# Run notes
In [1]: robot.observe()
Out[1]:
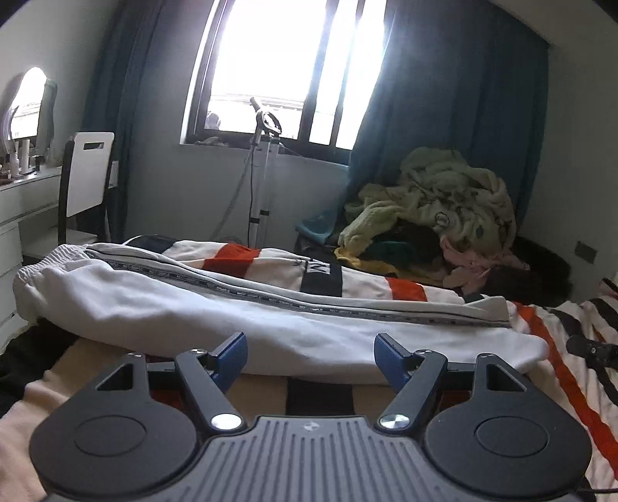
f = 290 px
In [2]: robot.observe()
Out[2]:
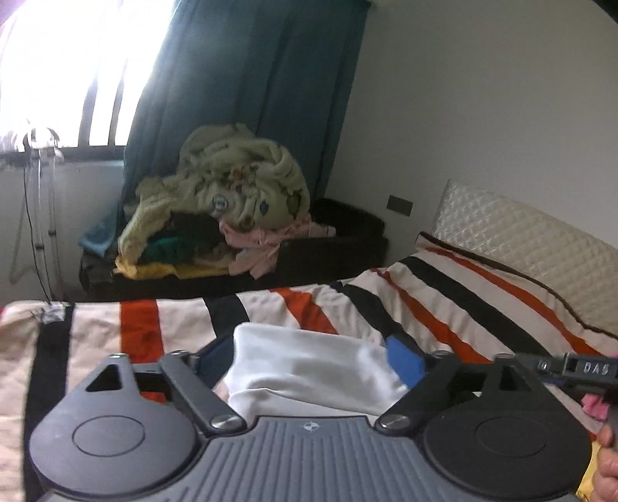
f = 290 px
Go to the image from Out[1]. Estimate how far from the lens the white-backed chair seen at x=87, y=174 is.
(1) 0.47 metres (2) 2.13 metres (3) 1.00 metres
(3)
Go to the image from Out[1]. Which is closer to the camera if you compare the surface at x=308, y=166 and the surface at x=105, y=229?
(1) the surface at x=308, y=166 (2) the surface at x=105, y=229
(2)
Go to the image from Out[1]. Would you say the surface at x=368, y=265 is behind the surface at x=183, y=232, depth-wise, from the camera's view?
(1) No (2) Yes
(1)
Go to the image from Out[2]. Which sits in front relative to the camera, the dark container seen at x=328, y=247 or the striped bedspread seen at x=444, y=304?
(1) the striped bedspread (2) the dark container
(1)
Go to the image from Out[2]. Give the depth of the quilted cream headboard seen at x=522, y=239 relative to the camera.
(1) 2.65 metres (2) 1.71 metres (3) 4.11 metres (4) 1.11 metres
(4)
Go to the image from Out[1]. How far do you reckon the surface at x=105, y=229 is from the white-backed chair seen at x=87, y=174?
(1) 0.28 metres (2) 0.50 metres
(2)
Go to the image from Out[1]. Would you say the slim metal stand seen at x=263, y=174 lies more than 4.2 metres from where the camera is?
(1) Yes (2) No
(2)
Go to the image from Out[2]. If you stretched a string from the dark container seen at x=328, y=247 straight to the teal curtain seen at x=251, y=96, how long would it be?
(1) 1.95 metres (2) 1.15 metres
(2)
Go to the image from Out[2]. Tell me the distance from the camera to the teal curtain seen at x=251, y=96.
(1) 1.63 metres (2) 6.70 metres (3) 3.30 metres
(1)
